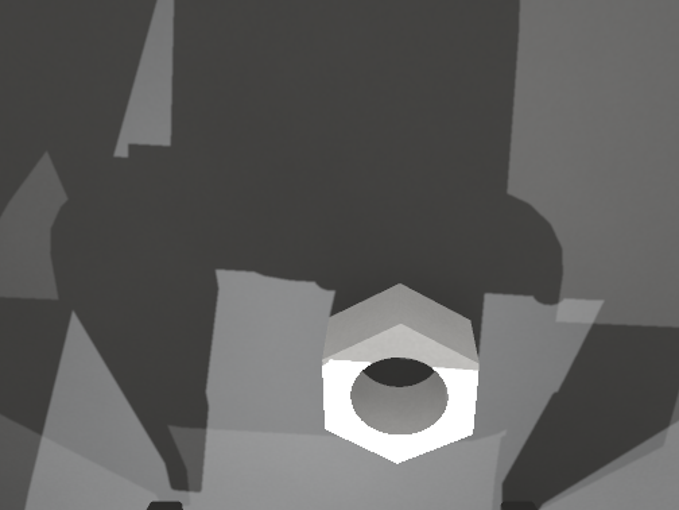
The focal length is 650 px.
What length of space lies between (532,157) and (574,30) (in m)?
0.019

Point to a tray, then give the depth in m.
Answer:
[297, 182], 0.108 m

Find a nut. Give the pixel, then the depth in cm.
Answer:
[407,408], 11.9 cm

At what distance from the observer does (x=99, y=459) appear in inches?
5.50

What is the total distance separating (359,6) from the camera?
0.095 meters

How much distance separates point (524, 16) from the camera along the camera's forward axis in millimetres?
94

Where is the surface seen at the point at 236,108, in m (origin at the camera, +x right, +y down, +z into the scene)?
(-0.016, -0.023, 0.103)

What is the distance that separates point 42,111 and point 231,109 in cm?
3.1

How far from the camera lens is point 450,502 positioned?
0.138 metres

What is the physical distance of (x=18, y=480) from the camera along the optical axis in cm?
14.4

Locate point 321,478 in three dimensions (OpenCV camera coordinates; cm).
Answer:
(-0.4, 4.8, 13.7)

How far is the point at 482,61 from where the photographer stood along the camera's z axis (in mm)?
97

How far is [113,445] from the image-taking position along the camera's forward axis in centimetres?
13.8

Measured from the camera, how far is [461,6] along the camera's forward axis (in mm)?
94
